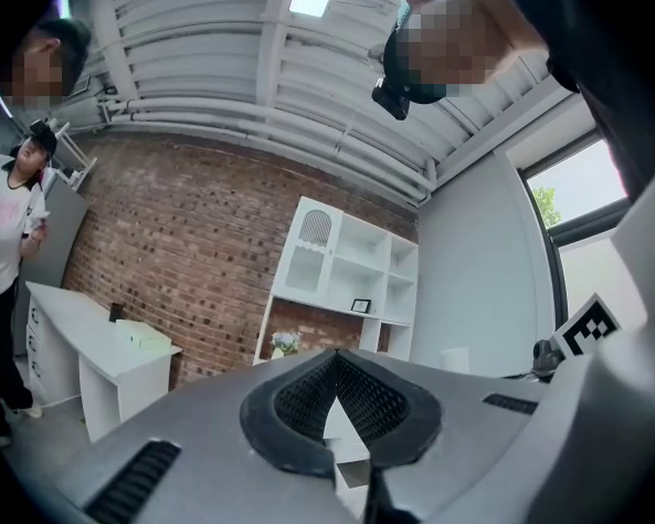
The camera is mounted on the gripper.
The estimated depth of the point at <345, 218> from the camera is 113.8 cm.
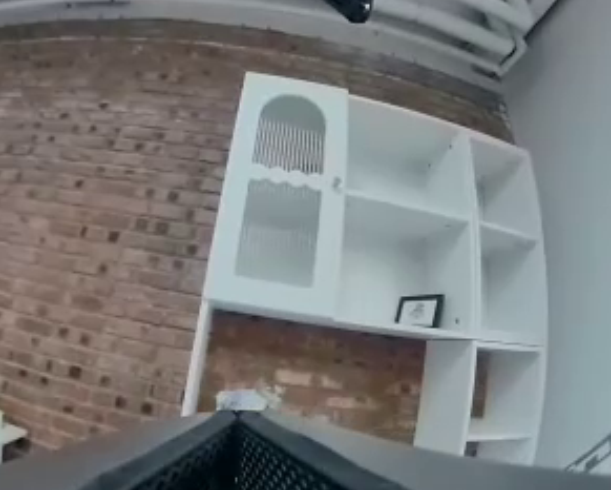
The estimated depth of the point at <404, 406> from the camera is 100.8 cm.
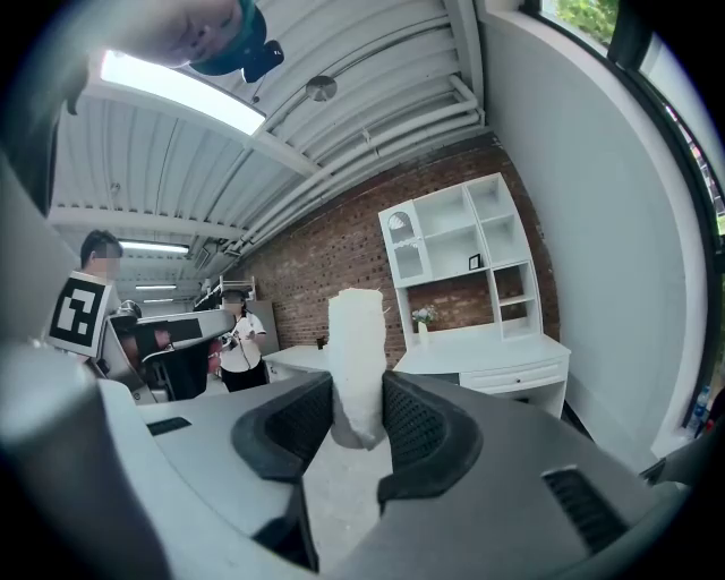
The estimated depth of the point at <325, 207> from the camera is 202.6 cm.
